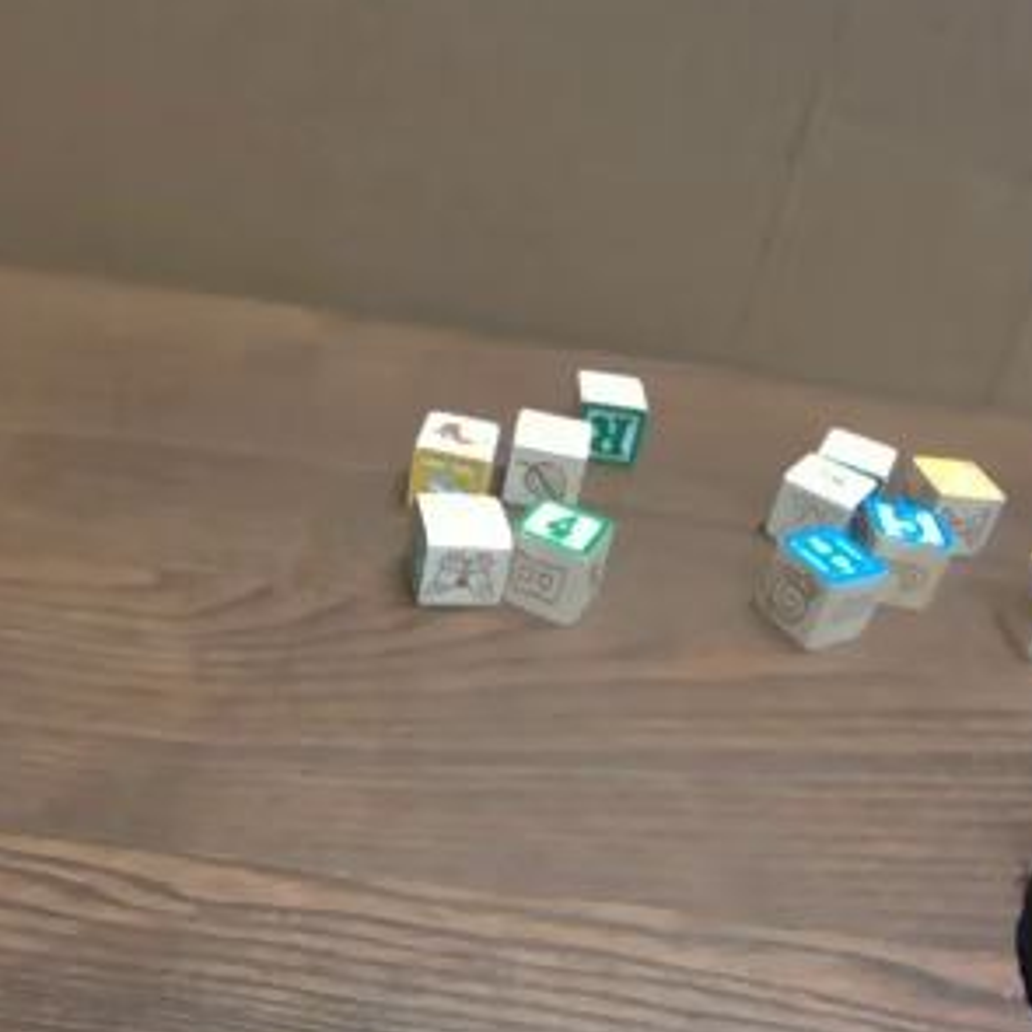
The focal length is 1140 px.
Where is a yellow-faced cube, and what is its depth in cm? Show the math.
Pixel: (946, 481)
Endpoints: (913, 457), (990, 534)
Size in the image = sqrt((990 - 913)^2 + (534 - 457)^2) = 109 px
True size: about 4.4 cm
Distance = focal length * true size / size in the image = 1140 * 4.4 / 109 = 46.0 cm
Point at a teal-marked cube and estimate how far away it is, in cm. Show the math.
Pixel: (610, 390)
Endpoints: (615, 376), (615, 463)
Size in the image = 463 - 376 = 87 px
True size: about 3.9 cm
Distance = focal length * true size / size in the image = 1140 * 3.9 / 87 = 51.1 cm
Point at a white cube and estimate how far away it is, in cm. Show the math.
Pixel: (564, 533)
Endpoints: (538, 613), (572, 510)
Size in the image = sqrt((572 - 538)^2 + (613 - 510)^2) = 108 px
True size: about 3.9 cm
Distance = focal length * true size / size in the image = 1140 * 3.9 / 108 = 41.2 cm
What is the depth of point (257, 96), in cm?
58.6
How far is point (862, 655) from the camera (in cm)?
41.2
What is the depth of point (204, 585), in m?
0.40
